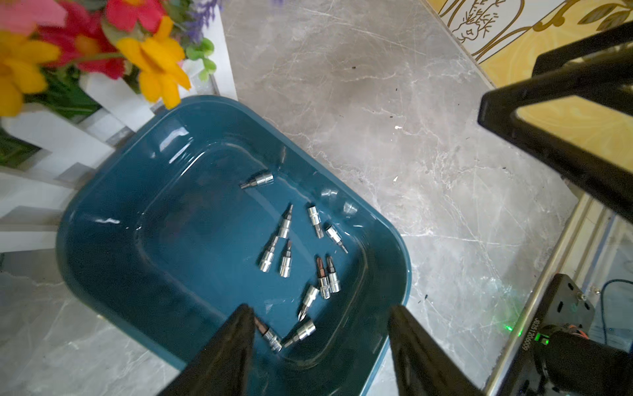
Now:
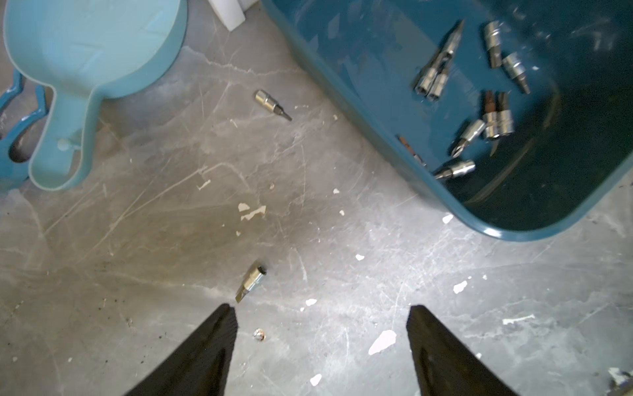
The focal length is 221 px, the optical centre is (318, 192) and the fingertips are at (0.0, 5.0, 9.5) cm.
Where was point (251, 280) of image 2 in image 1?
out of view
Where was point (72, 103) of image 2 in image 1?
out of view
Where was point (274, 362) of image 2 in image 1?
out of view
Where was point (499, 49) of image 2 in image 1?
[320, 225]
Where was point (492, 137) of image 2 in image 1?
[325, 298]
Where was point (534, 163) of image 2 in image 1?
[359, 306]
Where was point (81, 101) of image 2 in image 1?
out of view
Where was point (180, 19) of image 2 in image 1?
out of view
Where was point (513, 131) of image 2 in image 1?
[340, 290]
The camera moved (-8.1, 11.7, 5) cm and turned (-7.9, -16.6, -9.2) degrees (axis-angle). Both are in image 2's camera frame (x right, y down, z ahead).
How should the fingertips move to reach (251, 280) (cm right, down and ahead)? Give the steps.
Match in image 1: out of view, so can't triangulate
Estimated depth ≈ 18.2 cm
Right of the camera ≈ -5.5 cm
Down from the camera ≈ 6.8 cm
From the fingertips = (right, down, depth) - fingertips = (-5.5, 6.8, 18.2) - (0.0, 5.0, 9.5) = (-5.5, 1.8, 8.7) cm
Between the fingers? no
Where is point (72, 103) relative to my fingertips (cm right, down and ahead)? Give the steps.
Match in image 1: out of view, so can't triangulate
Estimated depth ≈ 17.0 cm
Right of the camera ≈ -19.0 cm
Down from the camera ≈ -6.4 cm
From the fingertips = (right, down, depth) - fingertips = (-19.0, -6.4, 17.0) - (0.0, 5.0, 9.5) = (-19.0, -11.4, 7.5) cm
Between the fingers? no
